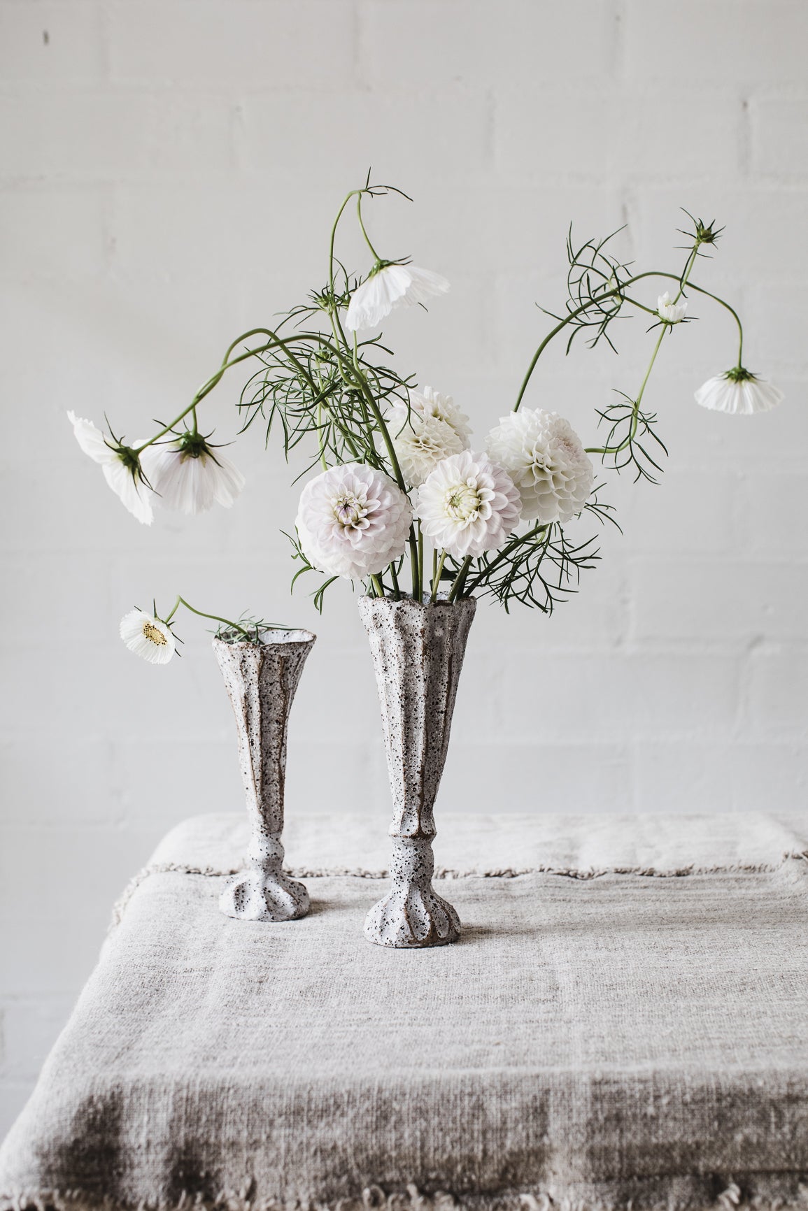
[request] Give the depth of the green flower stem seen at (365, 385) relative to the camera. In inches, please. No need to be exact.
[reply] Estimated at 42 in.
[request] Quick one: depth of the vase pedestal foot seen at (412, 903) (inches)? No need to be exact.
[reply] Roughly 44 in from the viewpoint.
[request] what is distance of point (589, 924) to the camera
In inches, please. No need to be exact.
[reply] 46 in from the camera.
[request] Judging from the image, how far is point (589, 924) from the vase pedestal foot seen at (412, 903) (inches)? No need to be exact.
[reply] About 5 in, straight-line.
